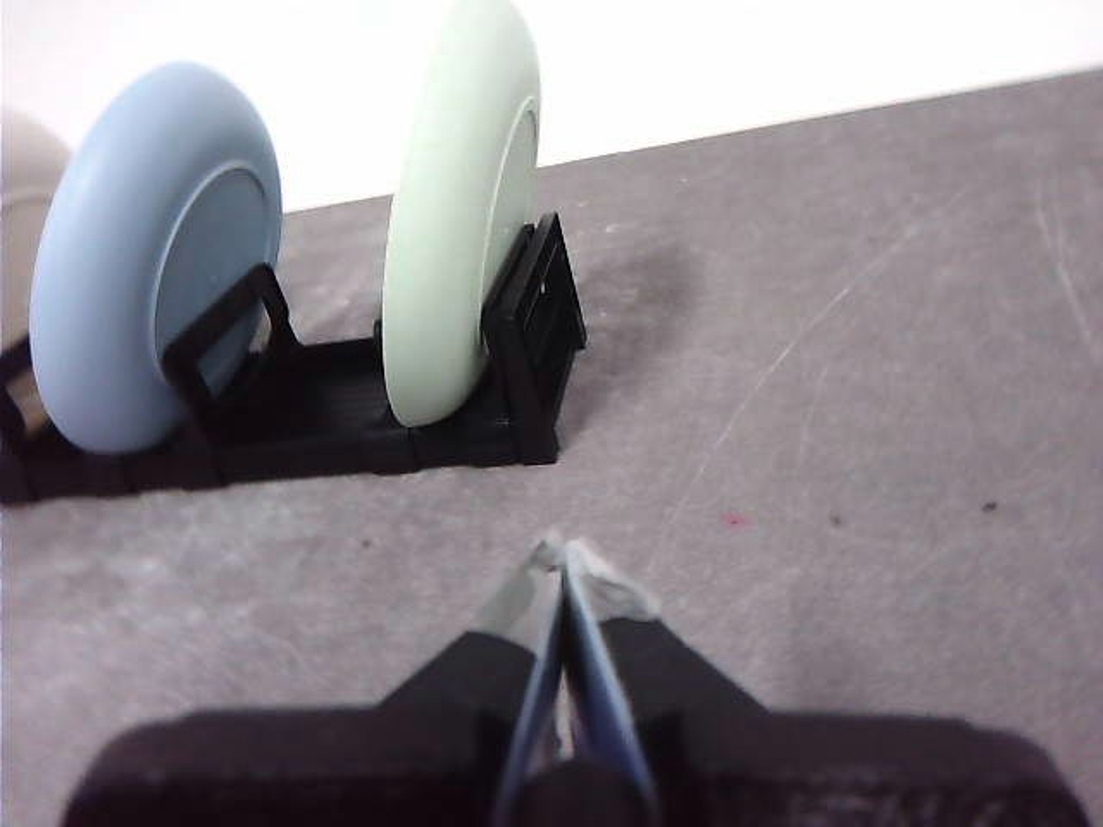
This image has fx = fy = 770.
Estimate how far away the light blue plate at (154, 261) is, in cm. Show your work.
True size ~ 18.1 cm
Edge pixels: (51, 422), (240, 92)
Size in pixels = sqrt((240 - 51)**2 + (422 - 92)**2) = 380 px
Distance = focal length * true size / size in pixels = 770 * 18.1 / 380 = 36.7 cm
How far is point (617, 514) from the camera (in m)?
0.32
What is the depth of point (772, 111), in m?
0.71
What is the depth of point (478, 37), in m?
0.29
